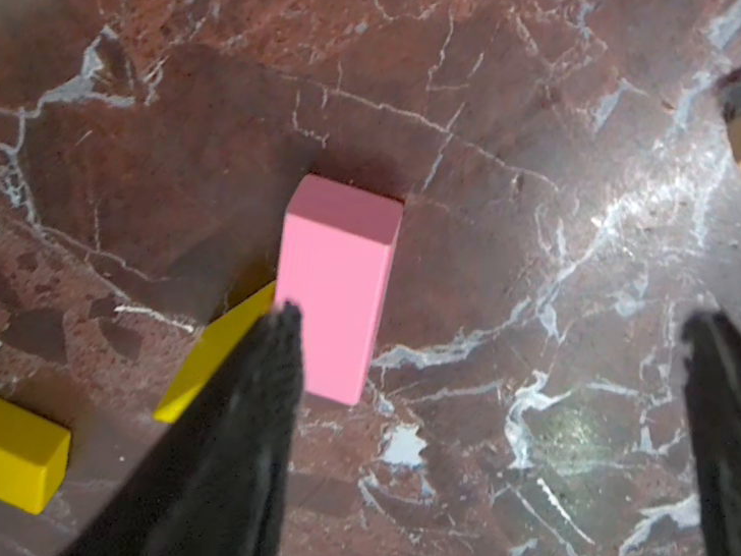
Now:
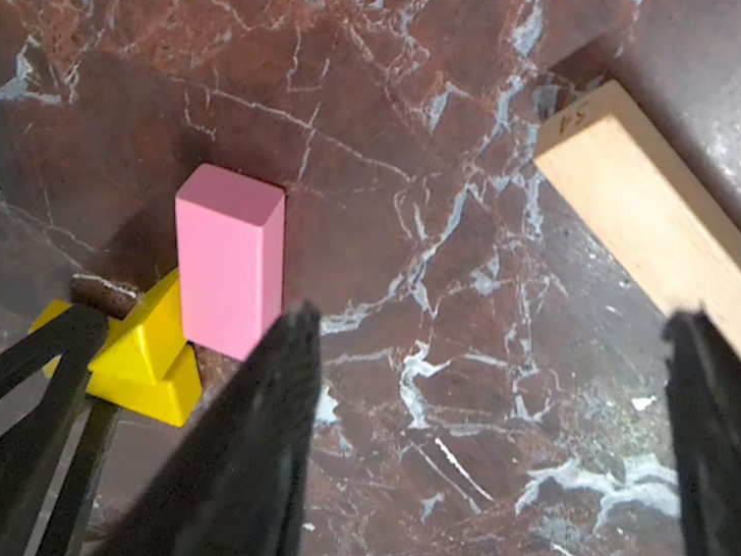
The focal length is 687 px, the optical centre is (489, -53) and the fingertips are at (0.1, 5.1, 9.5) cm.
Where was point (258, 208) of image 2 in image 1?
[384, 225]
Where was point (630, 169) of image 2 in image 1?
out of view
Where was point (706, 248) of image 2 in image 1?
out of view
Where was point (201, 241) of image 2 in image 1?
[308, 265]
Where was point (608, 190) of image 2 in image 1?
out of view
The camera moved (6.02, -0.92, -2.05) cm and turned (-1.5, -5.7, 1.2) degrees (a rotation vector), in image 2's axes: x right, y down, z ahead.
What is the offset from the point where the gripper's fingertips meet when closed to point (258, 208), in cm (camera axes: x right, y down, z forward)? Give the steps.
In image 1: (384, 225)
Lens distortion: small
Corrected for the turn = (384, 225) rotated by (1.5, 5.7, -1.2) degrees = (459, 203)
Shift in x = 459 - 258 = 201 px
Pixels from centre = 459 - 489 = -30 px
Depth = (focal length × move right - pixels from centre × move ahead) / shift = (687 × 6.02 - (-30) × (-2.05)) / 201 = (4135.74 - 61.5) / 201 = 4074.24 / 201 = 20.3 cm
Right of the camera ≈ -6.8 cm
Down from the camera ≈ 7.2 cm
Offset = (right, down, depth) - fingertips = (-6.8, 7.2, 20.3) - (0.1, 5.1, 9.5) = (-6.9, 2.1, 10.8) cm
Between the fingers? no
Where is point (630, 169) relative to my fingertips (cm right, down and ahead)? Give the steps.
In image 1: out of view, so can't triangulate
Depth ≈ 16.1 cm
Right of the camera ≈ 3.3 cm
Down from the camera ≈ 4.9 cm
Offset = (right, down, depth) - fingertips = (3.3, 4.9, 16.1) - (0.1, 5.1, 9.5) = (3.2, -0.2, 6.6) cm
Between the fingers? no
